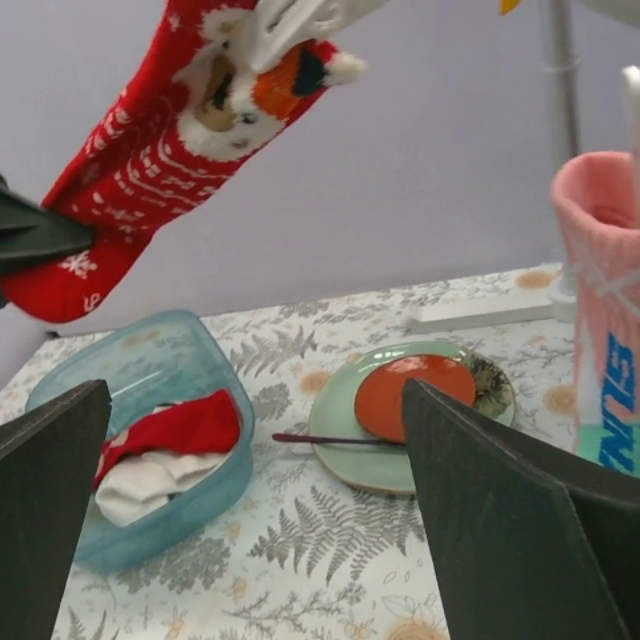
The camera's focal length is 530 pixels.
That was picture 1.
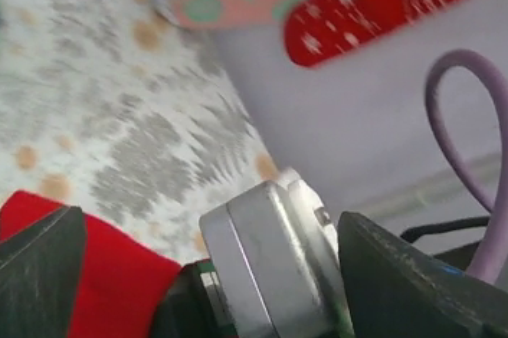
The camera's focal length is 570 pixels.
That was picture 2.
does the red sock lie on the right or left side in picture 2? left
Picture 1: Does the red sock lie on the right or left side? left
